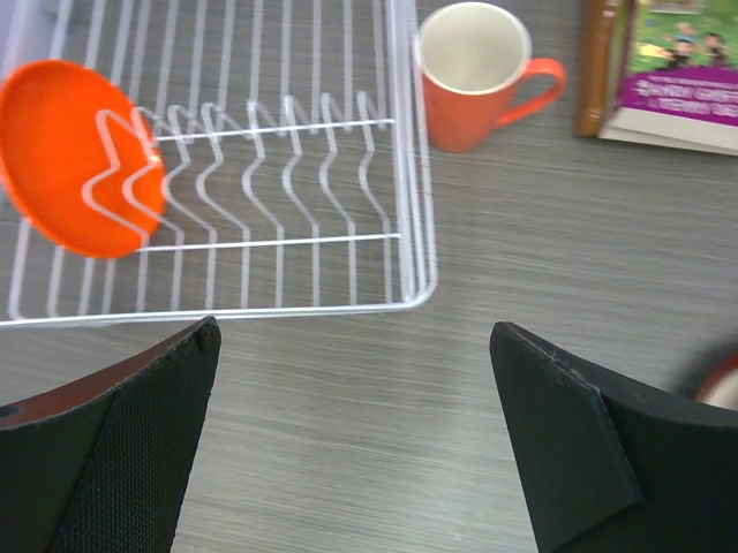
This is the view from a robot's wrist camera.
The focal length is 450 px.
With axes x right, y down, z forward, give the vector in centimeters that goes from the camera to the book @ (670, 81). -> (22.9, -15.1, 34.2)
camera frame is x right, y down, z forward. where is the orange mug, in centimeters? -> (8.4, -19.0, 36.7)
